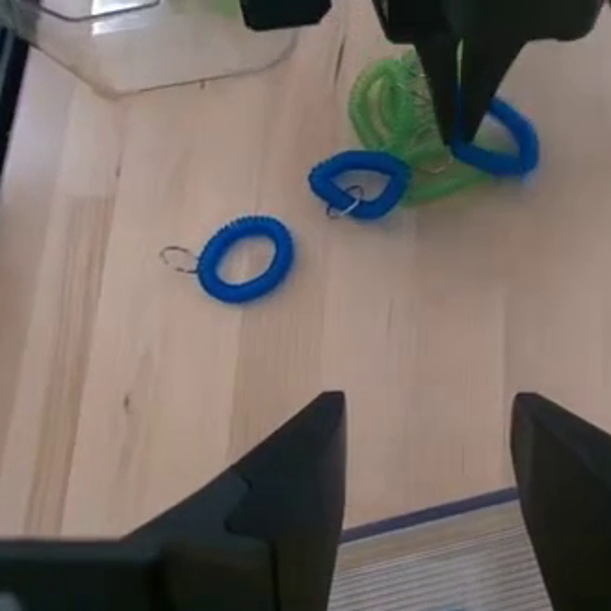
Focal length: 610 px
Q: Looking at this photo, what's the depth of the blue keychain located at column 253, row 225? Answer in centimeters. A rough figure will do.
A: Along the camera's viewing axis, the blue keychain located at column 253, row 225 is 34 centimeters out.
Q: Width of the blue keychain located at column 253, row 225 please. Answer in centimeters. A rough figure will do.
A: The estimated width of the blue keychain located at column 253, row 225 is 5 centimeters.
